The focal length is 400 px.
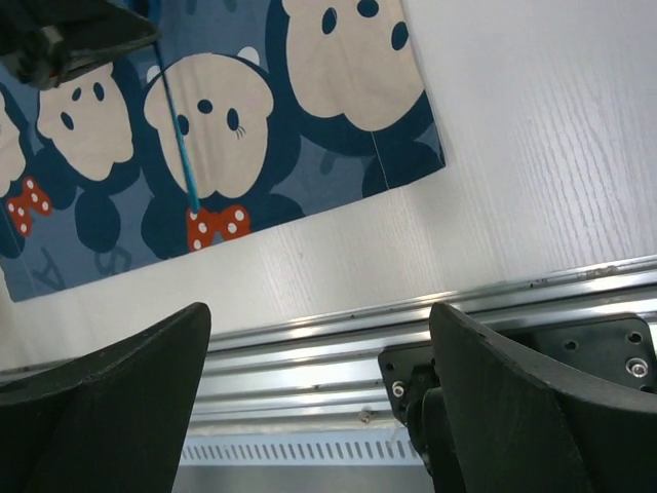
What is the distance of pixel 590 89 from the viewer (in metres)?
0.258

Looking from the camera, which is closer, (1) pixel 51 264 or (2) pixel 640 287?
(2) pixel 640 287

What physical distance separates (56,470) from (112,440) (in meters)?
0.016

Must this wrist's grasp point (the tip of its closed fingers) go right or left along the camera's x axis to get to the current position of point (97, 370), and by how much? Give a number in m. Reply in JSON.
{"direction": "left", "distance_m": 0.044}

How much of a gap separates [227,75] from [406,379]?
1.008 ft

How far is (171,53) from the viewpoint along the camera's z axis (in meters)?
0.362

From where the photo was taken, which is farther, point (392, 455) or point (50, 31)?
point (392, 455)

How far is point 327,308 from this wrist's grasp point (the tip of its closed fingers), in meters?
0.222

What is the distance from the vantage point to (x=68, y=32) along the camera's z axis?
0.865ft

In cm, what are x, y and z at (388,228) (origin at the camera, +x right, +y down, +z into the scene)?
(4.9, -1.7, 32.9)

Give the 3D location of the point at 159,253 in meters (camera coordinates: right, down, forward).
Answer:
(-0.178, 0.003, 0.423)

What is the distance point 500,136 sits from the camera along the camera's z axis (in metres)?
0.283

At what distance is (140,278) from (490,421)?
429 mm

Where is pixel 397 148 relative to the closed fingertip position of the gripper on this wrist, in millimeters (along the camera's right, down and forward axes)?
(57, -98, 160)

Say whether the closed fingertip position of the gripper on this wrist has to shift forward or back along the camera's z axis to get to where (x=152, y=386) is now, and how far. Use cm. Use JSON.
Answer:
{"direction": "back", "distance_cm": 5.1}

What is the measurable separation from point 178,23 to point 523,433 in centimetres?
40.0

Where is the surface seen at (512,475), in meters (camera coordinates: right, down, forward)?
(0.039, 0.047, 0.083)

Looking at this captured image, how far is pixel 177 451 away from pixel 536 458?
0.311 feet

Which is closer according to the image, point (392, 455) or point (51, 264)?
point (392, 455)

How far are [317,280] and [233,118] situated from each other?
163 millimetres

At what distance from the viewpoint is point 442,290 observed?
325 millimetres

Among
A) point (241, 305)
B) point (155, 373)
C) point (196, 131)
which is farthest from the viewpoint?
point (241, 305)

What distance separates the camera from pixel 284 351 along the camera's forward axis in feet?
1.302

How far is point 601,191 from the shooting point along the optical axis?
0.269 metres

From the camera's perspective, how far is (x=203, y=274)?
0.411 metres

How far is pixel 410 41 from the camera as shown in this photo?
0.947 ft

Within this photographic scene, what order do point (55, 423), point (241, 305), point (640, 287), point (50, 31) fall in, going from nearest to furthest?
1. point (55, 423)
2. point (50, 31)
3. point (640, 287)
4. point (241, 305)
